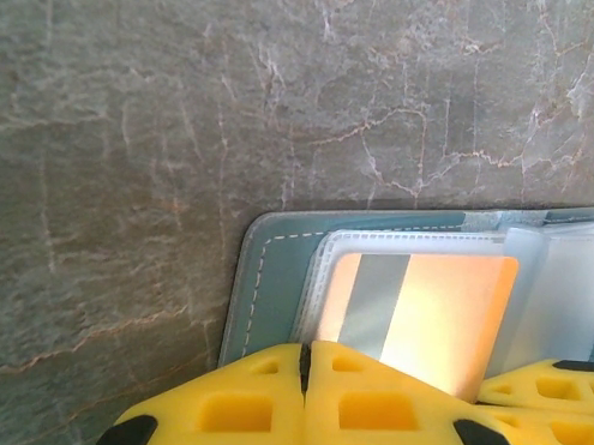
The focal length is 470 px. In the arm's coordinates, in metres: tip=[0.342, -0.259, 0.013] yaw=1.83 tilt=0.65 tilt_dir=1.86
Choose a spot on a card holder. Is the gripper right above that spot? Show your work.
Card holder: pixel (280, 275)
Spot straight below the gripper: (290, 353)
Gap right in the image ≈ -0.004 m
Gap up in the image ≈ 0.022 m
Image right, in the arm's axes = (cos(yaw), sin(yaw)) = (cos(1.83), sin(1.83)) = (-0.256, 0.967)
Image up, in the arm's axes = (-sin(yaw), cos(yaw)) = (-0.967, -0.256)
Move = gap right × image right + gap up × image up = -0.004 × (-0.256, 0.967) + 0.022 × (-0.967, -0.256) = (-0.020, -0.009) m
Goal = tip + move = (0.342, -0.259) + (-0.020, -0.009) = (0.322, -0.268) m
Distance to move = √((-0.020)² + (-0.009)²) = 0.022 m
Lined up (within 0.02 m)? 0.022 ≥ 0.02, so no
